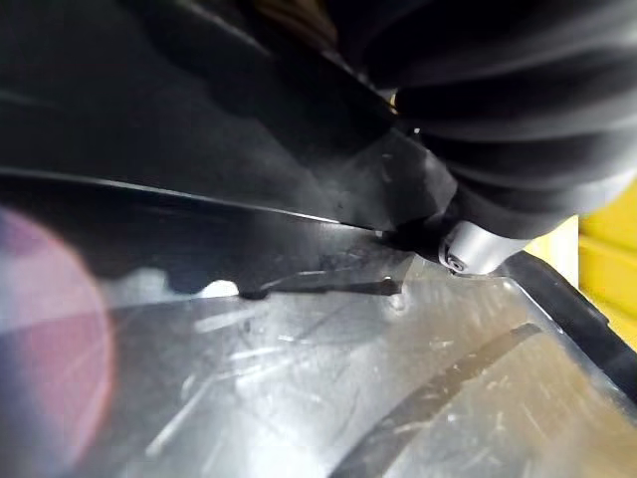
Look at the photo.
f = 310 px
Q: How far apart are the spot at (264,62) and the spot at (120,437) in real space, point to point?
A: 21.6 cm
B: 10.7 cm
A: B
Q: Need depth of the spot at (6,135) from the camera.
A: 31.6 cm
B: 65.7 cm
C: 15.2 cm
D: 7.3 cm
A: D
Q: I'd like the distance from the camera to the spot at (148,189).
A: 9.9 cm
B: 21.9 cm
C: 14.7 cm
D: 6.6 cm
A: A
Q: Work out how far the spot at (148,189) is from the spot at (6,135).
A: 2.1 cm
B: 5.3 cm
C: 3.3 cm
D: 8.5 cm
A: C
